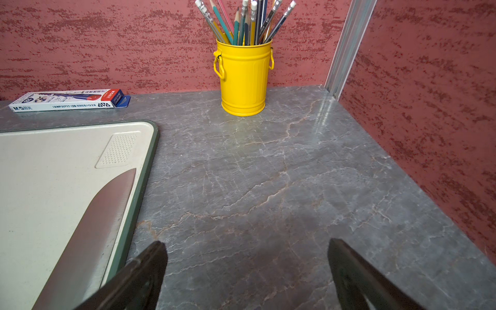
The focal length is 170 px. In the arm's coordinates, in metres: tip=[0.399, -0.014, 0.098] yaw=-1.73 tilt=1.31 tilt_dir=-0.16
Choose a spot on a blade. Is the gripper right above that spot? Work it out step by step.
Blade: at (75, 280)
Where the gripper would land: (246, 294)
Offset right in the picture ≈ -0.157 m
Offset up in the picture ≈ 0.008 m
Picture right, in the arm's axes = (cos(yaw), sin(yaw)) = (cos(-1.73), sin(-1.73)) = (-0.159, -0.987)
Picture up, in the arm's axes = (-sin(yaw), cos(yaw)) = (0.987, -0.159)
Move = offset right × picture right + offset up × picture up = -0.157 × (-0.159, -0.987) + 0.008 × (0.987, -0.159) = (0.033, 0.154) m
Goal = tip + move = (0.399, -0.014) + (0.033, 0.154) = (0.432, 0.140) m
Length of the move = √(0.033² + 0.154²) = 0.157 m
Lined up (within 0.02 m)? 0.157 ≥ 0.02, so no
